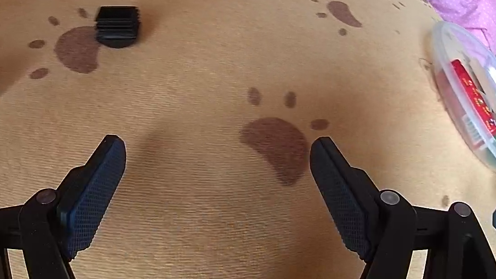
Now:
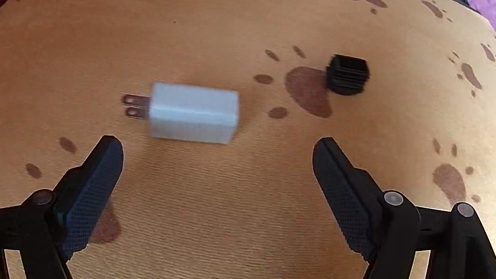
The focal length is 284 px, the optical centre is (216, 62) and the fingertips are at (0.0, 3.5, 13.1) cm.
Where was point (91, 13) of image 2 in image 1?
out of view
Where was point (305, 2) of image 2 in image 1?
out of view
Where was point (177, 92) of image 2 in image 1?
out of view
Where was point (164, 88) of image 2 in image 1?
out of view
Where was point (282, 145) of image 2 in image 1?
[35, 103]
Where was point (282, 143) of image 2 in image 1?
[36, 101]
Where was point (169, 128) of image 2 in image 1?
out of view
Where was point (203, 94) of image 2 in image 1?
out of view
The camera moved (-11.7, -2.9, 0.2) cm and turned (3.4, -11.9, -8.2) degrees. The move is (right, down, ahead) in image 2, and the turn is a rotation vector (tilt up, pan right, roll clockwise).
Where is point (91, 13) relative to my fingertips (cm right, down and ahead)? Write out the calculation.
In image 1: out of view, so can't triangulate
Estimated depth ~ 21.4 cm
Right of the camera ~ -10.2 cm
Down from the camera ~ -4.0 cm
From the fingertips = (right, down, depth) - fingertips = (-10.2, -4.0, 21.4) - (0.0, 3.5, 13.1) = (-10.2, -7.5, 8.3) cm
Between the fingers? no
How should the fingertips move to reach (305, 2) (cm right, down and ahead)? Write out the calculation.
In image 1: out of view, so can't triangulate
Estimated depth ~ 26.8 cm
Right of the camera ~ 8.9 cm
Down from the camera ~ -6.1 cm
From the fingertips = (right, down, depth) - fingertips = (8.9, -6.1, 26.8) - (0.0, 3.5, 13.1) = (8.9, -9.6, 13.7) cm
Between the fingers? no
